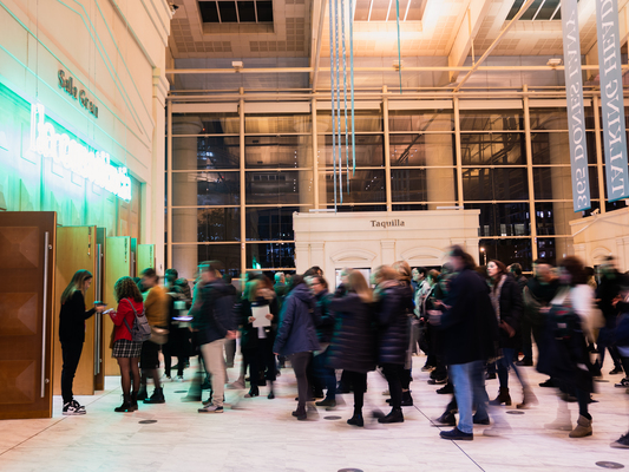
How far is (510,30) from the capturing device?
712 inches

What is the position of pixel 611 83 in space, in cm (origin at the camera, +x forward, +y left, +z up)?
(767, -443, 228)

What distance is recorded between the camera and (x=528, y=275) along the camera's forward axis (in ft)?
61.4

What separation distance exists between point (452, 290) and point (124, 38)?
818 centimetres

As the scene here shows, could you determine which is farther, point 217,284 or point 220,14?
point 220,14

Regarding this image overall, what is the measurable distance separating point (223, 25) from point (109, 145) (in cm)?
1089

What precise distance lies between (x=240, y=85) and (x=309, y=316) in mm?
15515

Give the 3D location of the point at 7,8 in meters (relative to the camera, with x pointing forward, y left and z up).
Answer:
(5.53, 3.32, 2.46)

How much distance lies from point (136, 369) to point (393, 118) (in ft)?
50.9

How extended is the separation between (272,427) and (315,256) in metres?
9.55

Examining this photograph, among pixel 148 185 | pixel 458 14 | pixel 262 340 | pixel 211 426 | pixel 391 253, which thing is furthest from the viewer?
pixel 458 14

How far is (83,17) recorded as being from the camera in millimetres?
7699

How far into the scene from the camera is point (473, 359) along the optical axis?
4.11 metres

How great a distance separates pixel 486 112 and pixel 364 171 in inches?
204

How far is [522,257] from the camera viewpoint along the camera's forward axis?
745 inches

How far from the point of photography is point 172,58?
1861 cm

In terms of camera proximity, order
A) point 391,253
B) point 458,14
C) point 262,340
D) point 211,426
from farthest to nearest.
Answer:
1. point 458,14
2. point 391,253
3. point 262,340
4. point 211,426

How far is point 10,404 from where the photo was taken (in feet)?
17.3

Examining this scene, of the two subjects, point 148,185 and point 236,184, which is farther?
point 236,184

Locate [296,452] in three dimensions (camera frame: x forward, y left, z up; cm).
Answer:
(406, 14, -171)

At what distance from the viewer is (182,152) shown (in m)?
18.8

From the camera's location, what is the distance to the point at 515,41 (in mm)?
18667

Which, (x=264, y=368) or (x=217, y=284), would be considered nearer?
(x=217, y=284)
